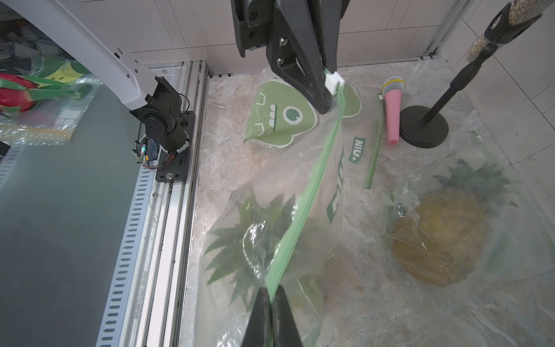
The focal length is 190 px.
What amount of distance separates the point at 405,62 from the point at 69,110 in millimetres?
1029

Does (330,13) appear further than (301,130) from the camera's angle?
No

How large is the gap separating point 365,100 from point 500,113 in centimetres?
29.0

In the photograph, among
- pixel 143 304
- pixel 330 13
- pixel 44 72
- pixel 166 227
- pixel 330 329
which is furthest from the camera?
pixel 44 72

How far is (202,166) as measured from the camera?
0.480 m

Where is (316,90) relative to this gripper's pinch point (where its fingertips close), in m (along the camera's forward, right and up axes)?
(0.065, 0.038, 0.123)

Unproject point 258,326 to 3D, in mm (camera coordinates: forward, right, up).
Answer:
(68, -4, -47)

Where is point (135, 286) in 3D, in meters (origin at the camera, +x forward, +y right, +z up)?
(0.371, -0.255, -0.181)

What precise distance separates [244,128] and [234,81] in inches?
7.24

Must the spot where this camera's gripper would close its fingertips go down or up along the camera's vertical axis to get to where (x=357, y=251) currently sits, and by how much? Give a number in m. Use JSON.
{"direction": "down", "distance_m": 0.072}

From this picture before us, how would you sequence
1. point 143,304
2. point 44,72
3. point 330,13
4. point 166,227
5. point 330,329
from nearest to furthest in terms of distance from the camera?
point 330,13 → point 330,329 → point 143,304 → point 166,227 → point 44,72

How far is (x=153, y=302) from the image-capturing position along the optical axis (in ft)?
1.183

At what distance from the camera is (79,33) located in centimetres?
27.5

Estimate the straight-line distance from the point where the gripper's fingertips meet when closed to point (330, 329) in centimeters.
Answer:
31.1

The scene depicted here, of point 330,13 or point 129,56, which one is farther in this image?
point 129,56

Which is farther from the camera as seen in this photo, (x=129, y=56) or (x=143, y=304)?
(x=143, y=304)

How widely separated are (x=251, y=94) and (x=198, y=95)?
15.8 centimetres

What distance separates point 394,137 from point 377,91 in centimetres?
16.4

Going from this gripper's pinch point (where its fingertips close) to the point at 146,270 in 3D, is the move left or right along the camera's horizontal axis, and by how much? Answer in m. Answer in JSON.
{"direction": "left", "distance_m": 0.241}

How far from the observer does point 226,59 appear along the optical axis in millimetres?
650

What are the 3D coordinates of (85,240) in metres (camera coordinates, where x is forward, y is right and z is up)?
(0.415, -0.391, -0.112)

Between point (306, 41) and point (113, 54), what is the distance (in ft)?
1.095

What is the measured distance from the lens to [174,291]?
0.363 meters

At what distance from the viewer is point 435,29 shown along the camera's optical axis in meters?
0.599

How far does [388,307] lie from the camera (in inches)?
13.25

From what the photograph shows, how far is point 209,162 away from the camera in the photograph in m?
0.483

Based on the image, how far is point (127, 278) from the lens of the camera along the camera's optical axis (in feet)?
1.245
